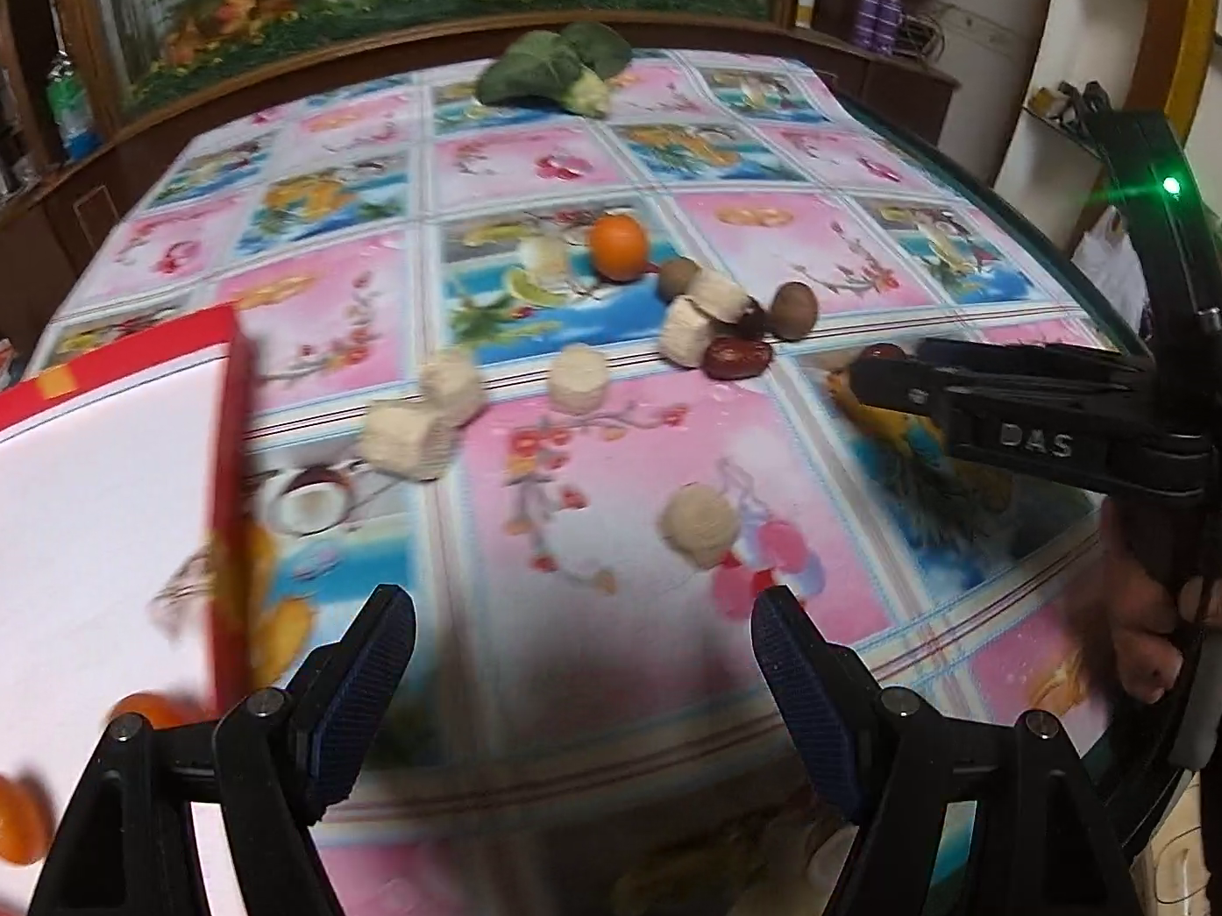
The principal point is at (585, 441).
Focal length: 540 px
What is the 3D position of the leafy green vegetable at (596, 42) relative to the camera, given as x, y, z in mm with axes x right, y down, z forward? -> [12, -368, 391]
